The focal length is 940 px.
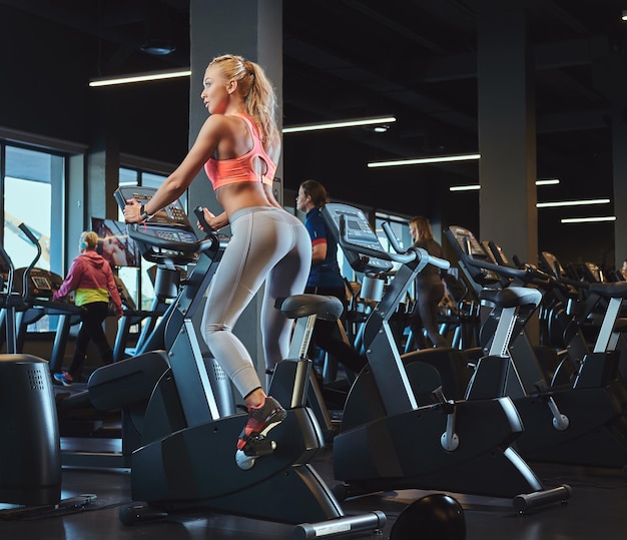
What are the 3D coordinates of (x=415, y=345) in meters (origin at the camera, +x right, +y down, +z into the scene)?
(1.07, 0.79, 9.92)

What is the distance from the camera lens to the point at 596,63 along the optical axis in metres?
10.9

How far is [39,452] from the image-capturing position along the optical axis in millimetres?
3029

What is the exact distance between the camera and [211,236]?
309 cm

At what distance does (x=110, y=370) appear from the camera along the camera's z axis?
3.56 metres

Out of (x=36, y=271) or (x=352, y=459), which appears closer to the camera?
(x=352, y=459)

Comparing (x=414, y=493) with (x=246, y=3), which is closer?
(x=414, y=493)

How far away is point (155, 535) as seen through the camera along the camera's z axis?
109 inches

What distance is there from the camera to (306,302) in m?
2.72

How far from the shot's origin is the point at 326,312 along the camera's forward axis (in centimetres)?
273

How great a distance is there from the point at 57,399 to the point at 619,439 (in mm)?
2534

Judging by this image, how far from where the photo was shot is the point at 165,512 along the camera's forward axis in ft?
9.93

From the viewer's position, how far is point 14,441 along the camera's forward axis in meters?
3.01

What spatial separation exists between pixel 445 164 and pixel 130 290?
28.1ft

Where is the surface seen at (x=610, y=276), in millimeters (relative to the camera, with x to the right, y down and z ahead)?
(2240, 45, 7098)

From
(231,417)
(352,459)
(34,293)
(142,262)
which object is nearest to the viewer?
(231,417)

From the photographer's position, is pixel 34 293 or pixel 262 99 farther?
pixel 34 293

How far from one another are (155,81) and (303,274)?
31.6 ft

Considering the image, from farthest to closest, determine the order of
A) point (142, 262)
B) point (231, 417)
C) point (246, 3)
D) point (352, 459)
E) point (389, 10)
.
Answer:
point (142, 262)
point (389, 10)
point (246, 3)
point (352, 459)
point (231, 417)

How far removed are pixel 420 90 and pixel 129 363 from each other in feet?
34.5

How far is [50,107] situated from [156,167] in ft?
6.44

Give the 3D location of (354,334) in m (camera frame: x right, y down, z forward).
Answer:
(0.45, 0.71, 10.42)

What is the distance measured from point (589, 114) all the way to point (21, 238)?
8758 mm
